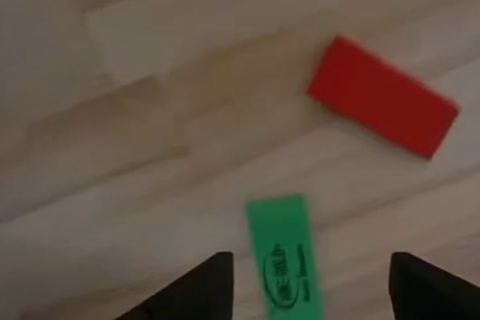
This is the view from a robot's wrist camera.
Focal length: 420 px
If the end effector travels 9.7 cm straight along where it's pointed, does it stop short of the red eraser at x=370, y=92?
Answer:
No
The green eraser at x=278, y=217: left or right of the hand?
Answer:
It's left for the green eraser at x=278, y=217.
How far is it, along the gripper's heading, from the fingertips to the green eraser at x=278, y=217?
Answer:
I'd say 36 mm.
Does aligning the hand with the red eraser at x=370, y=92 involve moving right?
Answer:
Yes
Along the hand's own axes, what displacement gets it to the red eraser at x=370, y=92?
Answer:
It's 18 mm to the right, 42 mm up and 39 mm forward in the gripper's frame.
